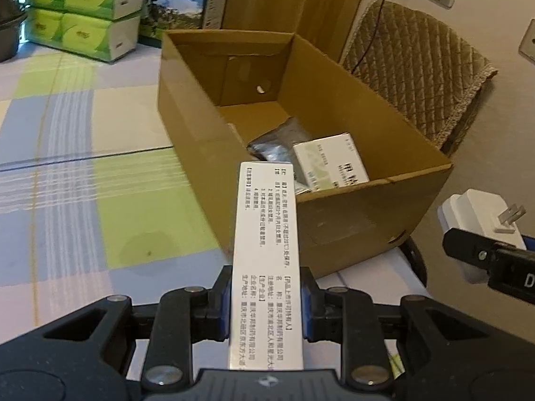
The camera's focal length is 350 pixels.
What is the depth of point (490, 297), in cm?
74.8
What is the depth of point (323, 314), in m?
0.103
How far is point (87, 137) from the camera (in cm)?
43.0
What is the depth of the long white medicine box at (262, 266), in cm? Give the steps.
Actual size ≈ 2.5 cm
Edges: (232, 266), (299, 266)
Size in the image = 299 - 232 = 67 px
Distance = focal length · actual size / size in the image = 350 · 2.5 / 67 = 13.1 cm
